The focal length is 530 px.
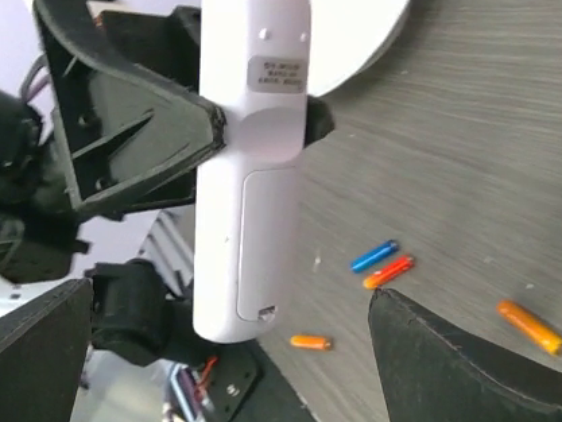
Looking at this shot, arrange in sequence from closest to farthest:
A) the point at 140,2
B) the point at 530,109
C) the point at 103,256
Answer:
the point at 530,109, the point at 140,2, the point at 103,256

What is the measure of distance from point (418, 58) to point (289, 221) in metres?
0.326

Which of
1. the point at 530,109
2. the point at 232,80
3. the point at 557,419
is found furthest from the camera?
the point at 530,109

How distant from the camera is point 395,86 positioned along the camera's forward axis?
488mm

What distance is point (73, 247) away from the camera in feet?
1.154

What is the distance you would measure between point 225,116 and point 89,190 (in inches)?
2.93

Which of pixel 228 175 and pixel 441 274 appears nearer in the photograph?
pixel 228 175

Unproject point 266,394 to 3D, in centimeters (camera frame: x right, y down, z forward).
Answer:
(-1.4, 16.4, 46.7)

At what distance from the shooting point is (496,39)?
41.7cm

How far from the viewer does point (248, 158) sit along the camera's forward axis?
18.9cm

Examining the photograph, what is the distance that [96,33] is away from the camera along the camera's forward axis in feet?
0.729

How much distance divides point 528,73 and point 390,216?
5.54 inches

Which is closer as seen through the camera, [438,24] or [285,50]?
[285,50]

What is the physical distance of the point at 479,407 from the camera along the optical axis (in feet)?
0.276

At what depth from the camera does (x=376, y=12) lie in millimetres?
532

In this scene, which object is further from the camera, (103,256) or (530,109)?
(103,256)

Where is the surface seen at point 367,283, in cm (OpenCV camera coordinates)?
(6.6, 5.7, 41.5)

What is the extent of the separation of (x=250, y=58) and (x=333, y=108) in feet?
1.257

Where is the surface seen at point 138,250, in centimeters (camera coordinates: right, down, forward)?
(-23.0, 6.3, 83.2)

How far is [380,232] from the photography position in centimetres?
43.6

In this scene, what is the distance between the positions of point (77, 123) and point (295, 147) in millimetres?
95

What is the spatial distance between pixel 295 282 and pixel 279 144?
0.313 meters

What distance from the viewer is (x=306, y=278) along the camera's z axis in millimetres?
488
